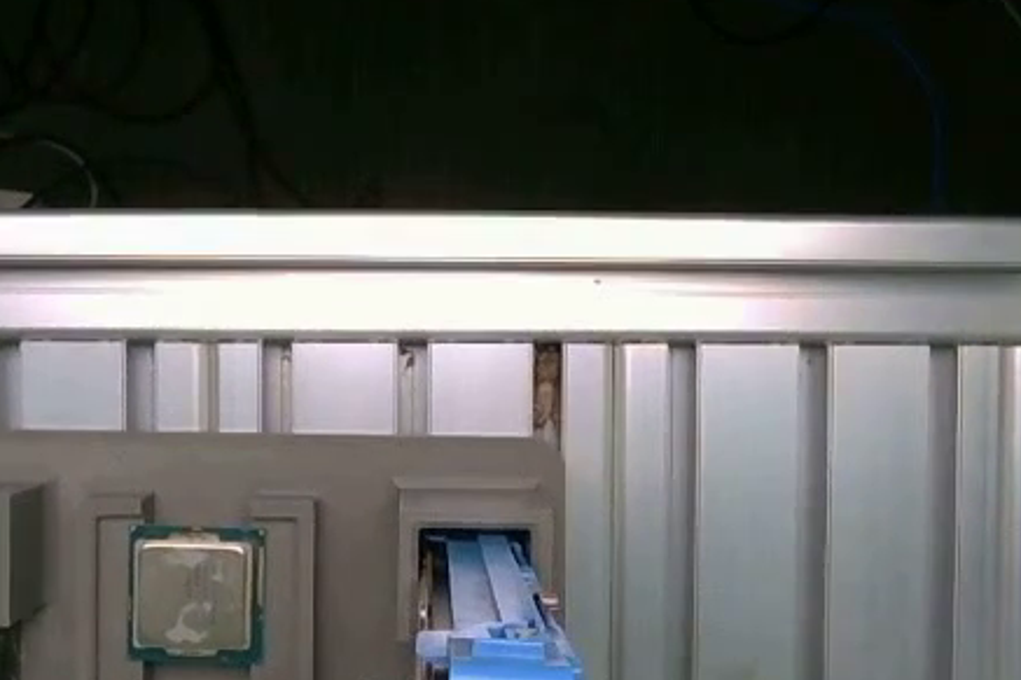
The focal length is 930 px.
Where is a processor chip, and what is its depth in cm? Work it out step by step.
Position in the image: (197, 578)
Edges: (194, 659), (197, 528)
Size in pixels = √((197 - 194)² + (659 - 528)²) = 131 px
Actual size ≈ 3.6 cm
Depth = focal length · actual size / size in pixels = 930 · 3.6 / 131 = 25.6 cm
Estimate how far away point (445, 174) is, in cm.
111.1
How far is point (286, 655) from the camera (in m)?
0.254
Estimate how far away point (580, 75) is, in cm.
111.4
